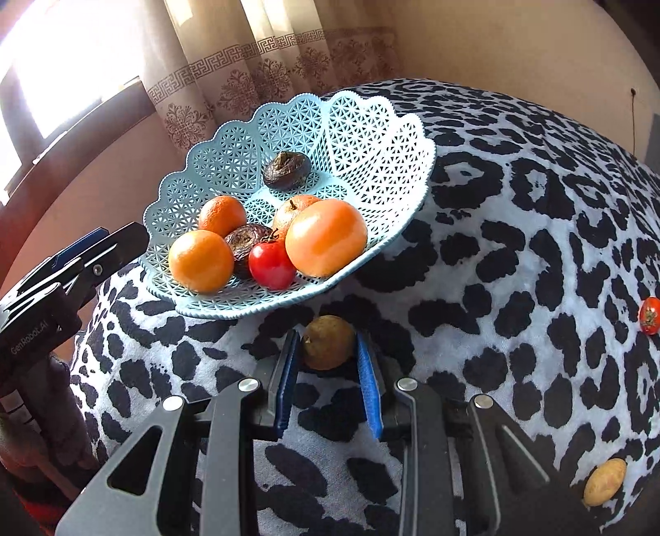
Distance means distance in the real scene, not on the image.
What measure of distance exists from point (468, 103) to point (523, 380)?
354 mm

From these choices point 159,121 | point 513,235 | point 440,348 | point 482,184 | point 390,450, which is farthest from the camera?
point 159,121

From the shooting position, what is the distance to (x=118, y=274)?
201 mm

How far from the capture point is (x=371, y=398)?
2.91 inches

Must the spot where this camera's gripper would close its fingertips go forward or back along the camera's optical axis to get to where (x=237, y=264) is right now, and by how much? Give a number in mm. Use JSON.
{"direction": "forward", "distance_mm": 23}

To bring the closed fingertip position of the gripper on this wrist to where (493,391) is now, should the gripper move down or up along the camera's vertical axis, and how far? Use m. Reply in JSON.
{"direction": "down", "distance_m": 0.021}

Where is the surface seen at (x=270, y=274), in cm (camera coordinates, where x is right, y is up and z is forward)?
(-3.1, -0.1, 13.4)

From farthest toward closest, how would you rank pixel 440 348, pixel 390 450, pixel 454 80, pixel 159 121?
pixel 454 80 > pixel 159 121 > pixel 440 348 > pixel 390 450

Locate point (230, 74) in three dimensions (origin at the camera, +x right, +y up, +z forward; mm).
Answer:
(-241, 489, 453)

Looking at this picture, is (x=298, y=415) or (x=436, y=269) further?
(x=436, y=269)

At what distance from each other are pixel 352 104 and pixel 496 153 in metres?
0.141

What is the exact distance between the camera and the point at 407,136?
0.499 feet

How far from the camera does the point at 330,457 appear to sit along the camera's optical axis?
0.094 m

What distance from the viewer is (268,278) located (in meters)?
0.135

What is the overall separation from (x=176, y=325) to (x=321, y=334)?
0.371 feet

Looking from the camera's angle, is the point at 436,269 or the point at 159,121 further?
the point at 159,121

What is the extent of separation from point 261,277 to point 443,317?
10.1 cm

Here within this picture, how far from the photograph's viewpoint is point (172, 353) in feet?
0.457

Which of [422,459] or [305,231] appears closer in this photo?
[422,459]

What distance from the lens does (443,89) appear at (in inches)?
11.95

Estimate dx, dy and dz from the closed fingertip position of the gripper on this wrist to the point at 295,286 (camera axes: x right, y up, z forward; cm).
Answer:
(-1.9, 2.8, 1.1)

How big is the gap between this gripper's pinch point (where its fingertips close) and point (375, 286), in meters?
0.041

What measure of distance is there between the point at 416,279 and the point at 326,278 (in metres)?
0.053

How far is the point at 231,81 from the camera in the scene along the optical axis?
469 mm

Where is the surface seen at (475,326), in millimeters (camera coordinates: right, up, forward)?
(77, -29, 115)

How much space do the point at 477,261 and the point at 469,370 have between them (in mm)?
67

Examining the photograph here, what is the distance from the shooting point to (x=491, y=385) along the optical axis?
3.76 inches
